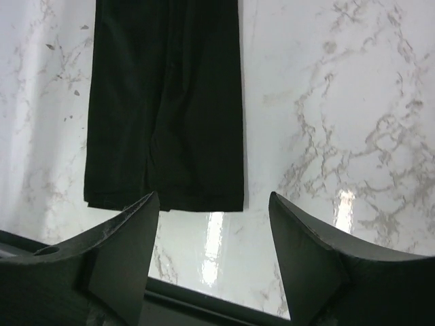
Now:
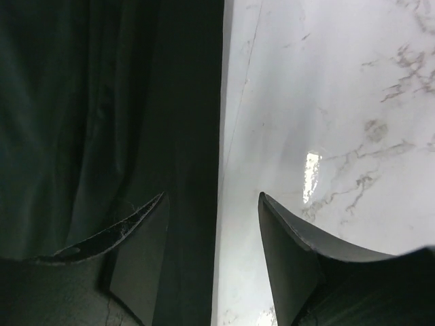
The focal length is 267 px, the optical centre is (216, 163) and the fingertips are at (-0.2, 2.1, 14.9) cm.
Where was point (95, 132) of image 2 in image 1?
[170, 76]
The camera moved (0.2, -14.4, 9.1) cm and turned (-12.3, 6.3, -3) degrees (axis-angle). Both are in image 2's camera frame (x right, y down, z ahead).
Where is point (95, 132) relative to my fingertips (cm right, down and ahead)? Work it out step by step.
Same point in image 1: (170, 76)
Lens distortion: small
With the camera's turn undone = (170, 76) rotated by (12.3, -6.3, 3) degrees = (139, 0)
Disparity in y = 0 - 132 = -132 px
Pixels from centre = 0 - 163 = -163 px
Depth = (focal length × move down - pixels from centre × move ahead) / disparity = (267 × (-14.4) - (-163) × 9.1) / (-132) = (-3844.8 - (-1483.3)) / (-132) = -2361.5 / (-132) = 17.9 cm
Right of the camera = (x - centre x) × depth / focal length = (95 - 216) × 17.9 / 267 = -8.1 cm
Down from the camera = (y - centre y) × depth / focal length = (132 - 163) × 17.9 / 267 = -2.1 cm
From the fingertips = (right, down, depth) - fingertips = (-8.1, -2.1, 17.9) - (-0.2, 2.1, 14.9) = (-7.9, -4.2, 3.0) cm
Between the fingers? no
